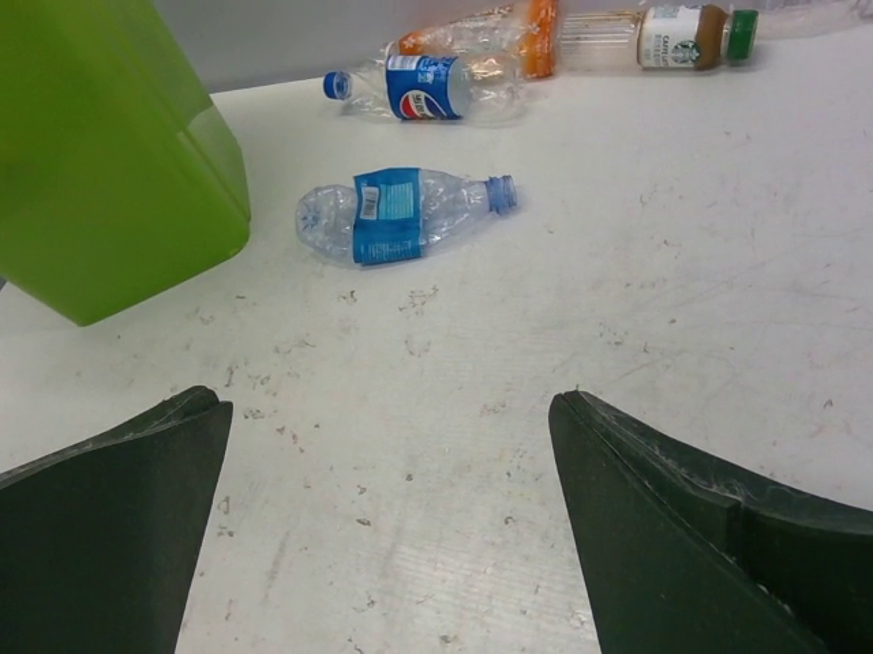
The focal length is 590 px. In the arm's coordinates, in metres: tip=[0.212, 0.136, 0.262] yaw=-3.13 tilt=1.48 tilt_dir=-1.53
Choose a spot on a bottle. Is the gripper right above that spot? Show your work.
Bottle: at (371, 224)
Where the gripper would land: (541, 590)
Offset right in the image: about -0.107 m
Offset up in the image: about 0.316 m
Image right, in the arm's axes = (cos(yaw), sin(yaw)) = (cos(-3.13), sin(-3.13)) = (-1.000, -0.012)
Image up, in the arm's axes = (-sin(yaw), cos(yaw)) = (0.012, -1.000)
Move = offset right * image right + offset up * image up = -0.107 * (-1.000, -0.012) + 0.316 * (0.012, -1.000) = (0.111, -0.315) m
New position = tip + move = (0.212, 0.136) + (0.111, -0.315) = (0.323, -0.179) m
Length of the move = sqrt(0.111^2 + (-0.315)^2) = 0.334 m
Lined up (within 0.02 m)? 0.334 >= 0.02, so no
